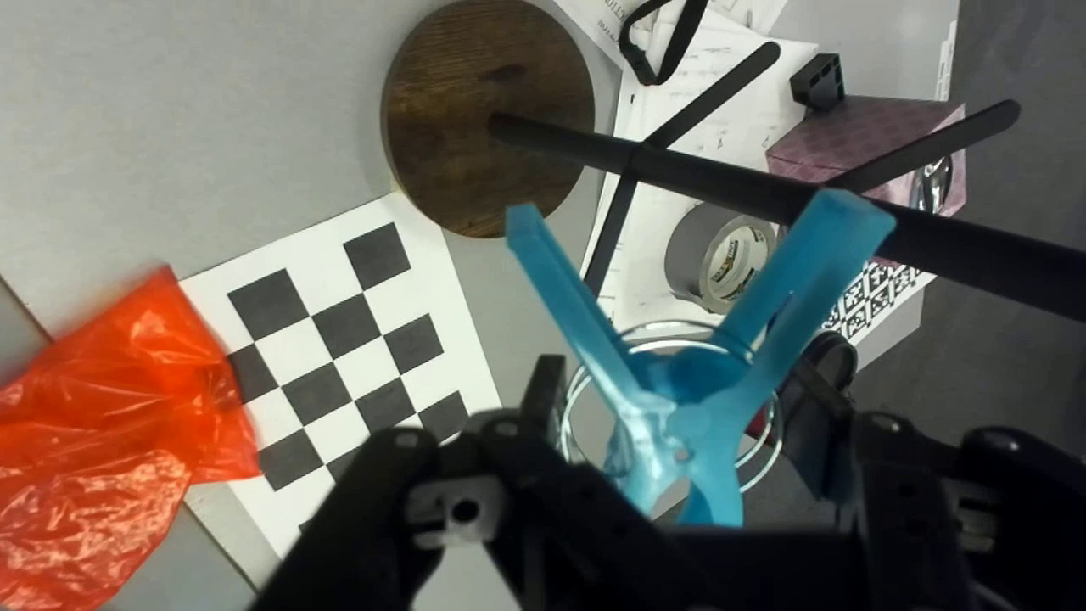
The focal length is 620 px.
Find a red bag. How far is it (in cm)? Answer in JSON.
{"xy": [125, 427], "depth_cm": 38.1}
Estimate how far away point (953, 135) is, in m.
0.24
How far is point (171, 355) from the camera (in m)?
0.39
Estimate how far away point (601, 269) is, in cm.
29.8
